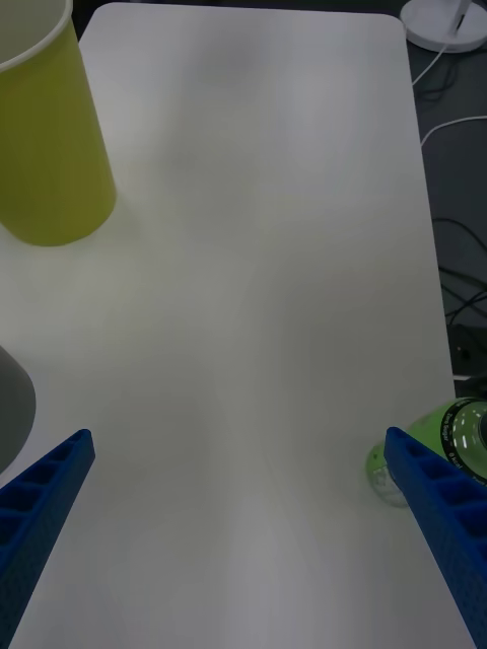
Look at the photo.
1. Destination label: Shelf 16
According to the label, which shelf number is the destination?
Shelf 16
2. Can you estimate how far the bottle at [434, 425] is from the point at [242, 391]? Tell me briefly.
~21.5 cm
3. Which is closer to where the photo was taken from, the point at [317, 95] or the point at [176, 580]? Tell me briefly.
It looks like the point at [176, 580] is nearer.
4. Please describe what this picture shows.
The picture shows a white tabletop viewed from above between two blue gripper fingers, with a yellow-green container at the upper left, a grey object at the left edge and a green bottle-like object at the right.
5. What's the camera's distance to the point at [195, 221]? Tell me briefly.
Looks like 53.9 cm.
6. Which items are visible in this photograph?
A yellow-green container, a partly visible grey object, a green bottle-like object, a white table, a white round base, some cables and two blue gripper fingers are visible.
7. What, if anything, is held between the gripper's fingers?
Nothing is held between them.
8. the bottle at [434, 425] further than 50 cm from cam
No.
